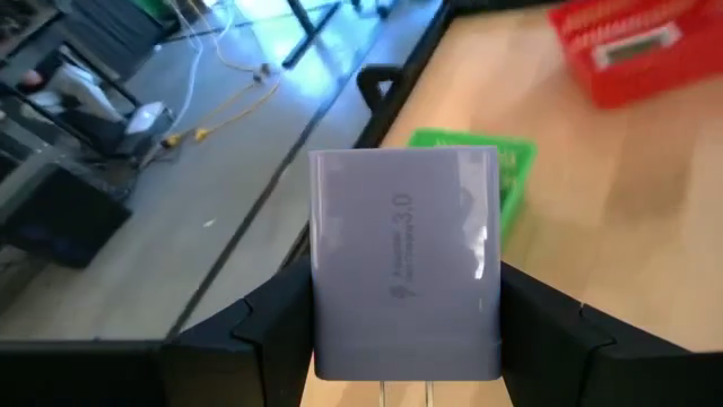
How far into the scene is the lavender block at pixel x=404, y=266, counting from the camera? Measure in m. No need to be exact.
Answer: 0.09 meters
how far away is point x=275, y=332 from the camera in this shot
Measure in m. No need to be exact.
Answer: 0.07 meters
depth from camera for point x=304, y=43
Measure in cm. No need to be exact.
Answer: 270 centimeters
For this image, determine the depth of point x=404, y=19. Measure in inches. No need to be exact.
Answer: 91 inches
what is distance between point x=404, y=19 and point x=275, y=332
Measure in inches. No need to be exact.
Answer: 101 inches
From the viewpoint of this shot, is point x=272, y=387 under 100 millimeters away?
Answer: yep
